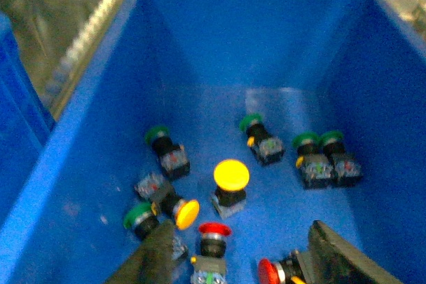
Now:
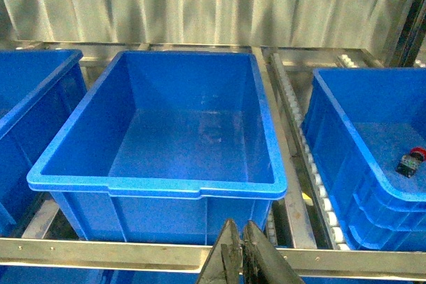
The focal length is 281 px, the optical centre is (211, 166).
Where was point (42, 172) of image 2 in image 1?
out of view
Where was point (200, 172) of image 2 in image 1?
hidden
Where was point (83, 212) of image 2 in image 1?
out of view
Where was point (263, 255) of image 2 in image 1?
on the gripper
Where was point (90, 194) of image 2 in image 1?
out of view
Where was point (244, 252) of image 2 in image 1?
on the gripper
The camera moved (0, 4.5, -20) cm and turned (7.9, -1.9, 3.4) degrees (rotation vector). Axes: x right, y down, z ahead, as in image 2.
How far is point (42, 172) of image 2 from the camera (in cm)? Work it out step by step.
Match in image 1: out of view, so can't triangulate
Estimated depth ~ 38.1 cm
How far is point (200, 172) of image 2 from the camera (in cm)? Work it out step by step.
Match in image 1: hidden, so can't triangulate
Estimated depth ~ 64.0 cm
